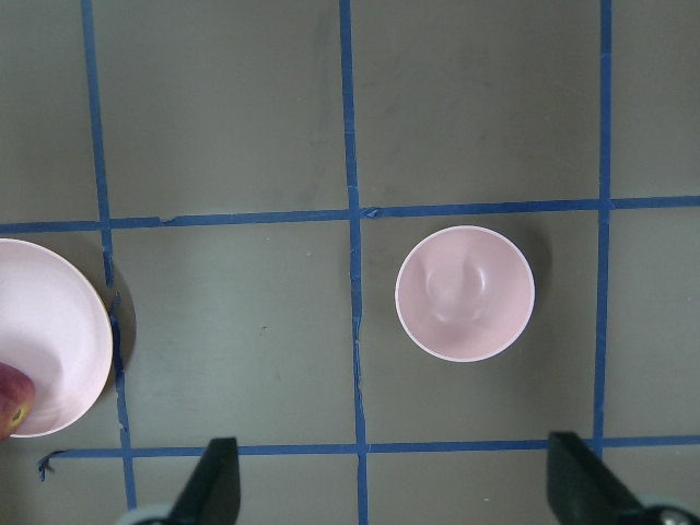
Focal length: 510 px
1. Before I pick it up, is the bowl near (465, 284) wider than 5 centimetres?
Yes
2. What's the depth of the bowl near (465, 284) in this frame? Say it as you would aloud.
Forty-eight centimetres
